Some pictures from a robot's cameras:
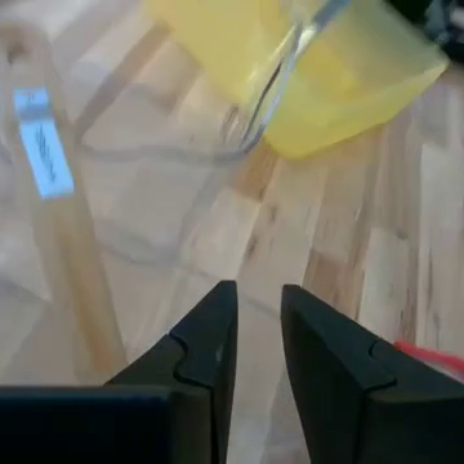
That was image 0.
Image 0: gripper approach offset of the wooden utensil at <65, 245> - 5 cm
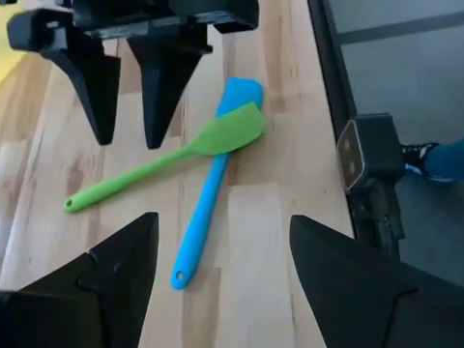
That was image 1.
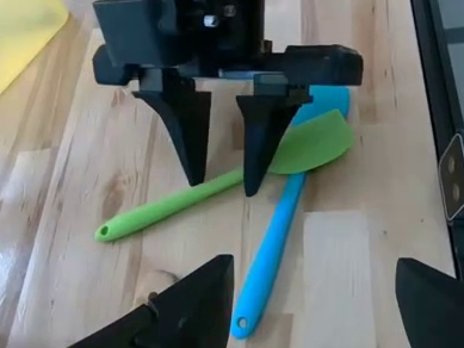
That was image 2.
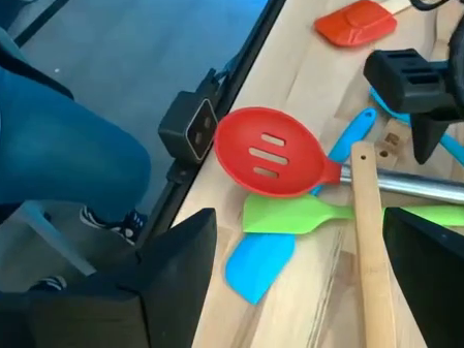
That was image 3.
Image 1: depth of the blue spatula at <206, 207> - 27 cm
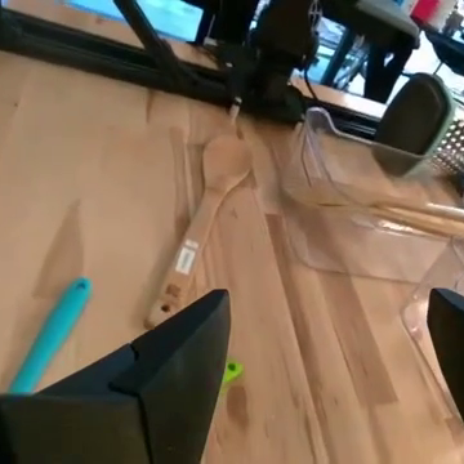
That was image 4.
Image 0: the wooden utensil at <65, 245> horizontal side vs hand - Left
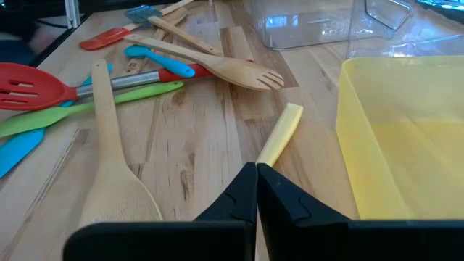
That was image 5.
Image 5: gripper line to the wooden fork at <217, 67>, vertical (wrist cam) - Up: 3 cm
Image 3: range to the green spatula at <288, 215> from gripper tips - 17 cm
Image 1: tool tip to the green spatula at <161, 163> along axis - 19 cm
